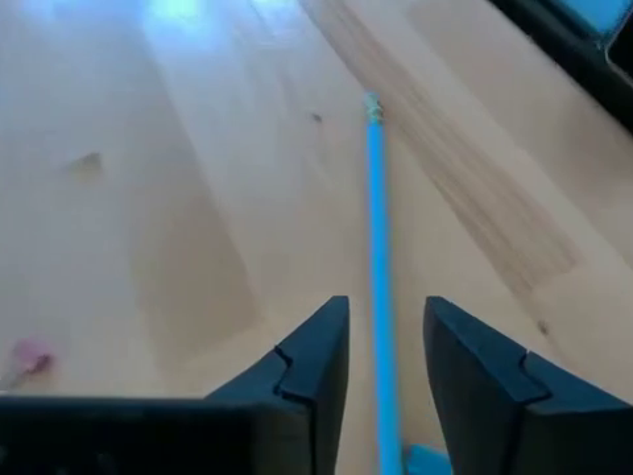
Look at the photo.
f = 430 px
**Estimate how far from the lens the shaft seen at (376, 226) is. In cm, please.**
19.0 cm

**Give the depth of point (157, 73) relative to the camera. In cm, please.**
26.7 cm

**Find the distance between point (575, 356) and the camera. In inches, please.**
6.0 in

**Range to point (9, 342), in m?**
0.202 m

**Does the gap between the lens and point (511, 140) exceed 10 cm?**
yes

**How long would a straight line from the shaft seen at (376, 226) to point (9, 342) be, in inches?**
6.8 in

